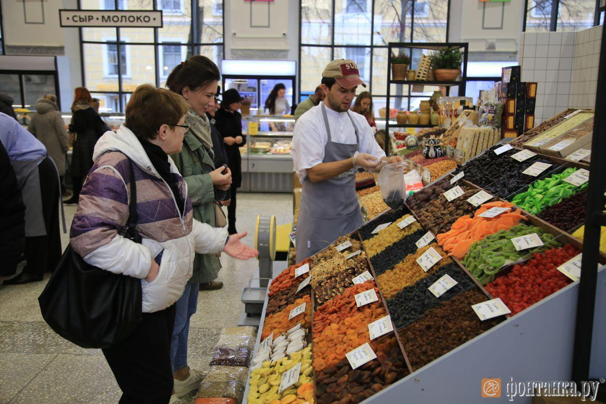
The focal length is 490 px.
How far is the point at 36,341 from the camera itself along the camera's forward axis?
3.39 m

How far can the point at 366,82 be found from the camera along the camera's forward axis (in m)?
14.2

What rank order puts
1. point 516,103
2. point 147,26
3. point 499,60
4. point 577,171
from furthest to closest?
point 499,60, point 147,26, point 516,103, point 577,171

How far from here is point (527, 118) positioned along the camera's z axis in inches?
125

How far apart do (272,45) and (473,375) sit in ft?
41.9

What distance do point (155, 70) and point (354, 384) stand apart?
13.9 m

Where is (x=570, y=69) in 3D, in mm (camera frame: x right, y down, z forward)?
(3160, -1562, 5781)

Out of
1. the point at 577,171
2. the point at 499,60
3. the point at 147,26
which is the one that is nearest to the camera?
the point at 577,171

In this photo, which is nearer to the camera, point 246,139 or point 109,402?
point 109,402

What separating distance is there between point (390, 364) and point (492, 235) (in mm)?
702

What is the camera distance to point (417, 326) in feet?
5.58

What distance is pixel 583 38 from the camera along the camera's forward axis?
217 inches

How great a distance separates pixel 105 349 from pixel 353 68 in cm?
191

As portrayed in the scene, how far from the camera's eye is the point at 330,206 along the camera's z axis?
3016 millimetres

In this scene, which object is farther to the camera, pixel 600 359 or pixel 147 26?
pixel 147 26

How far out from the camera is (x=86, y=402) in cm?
265

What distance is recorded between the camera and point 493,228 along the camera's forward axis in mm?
2016

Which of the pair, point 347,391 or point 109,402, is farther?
point 109,402

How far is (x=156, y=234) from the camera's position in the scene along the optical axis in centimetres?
171

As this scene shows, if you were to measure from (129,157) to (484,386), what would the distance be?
4.34ft

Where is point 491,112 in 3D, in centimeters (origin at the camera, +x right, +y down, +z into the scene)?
(127, -60, 330)

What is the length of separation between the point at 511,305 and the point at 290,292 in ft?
4.55

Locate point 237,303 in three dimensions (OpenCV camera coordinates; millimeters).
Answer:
(-548, 847, 4086)
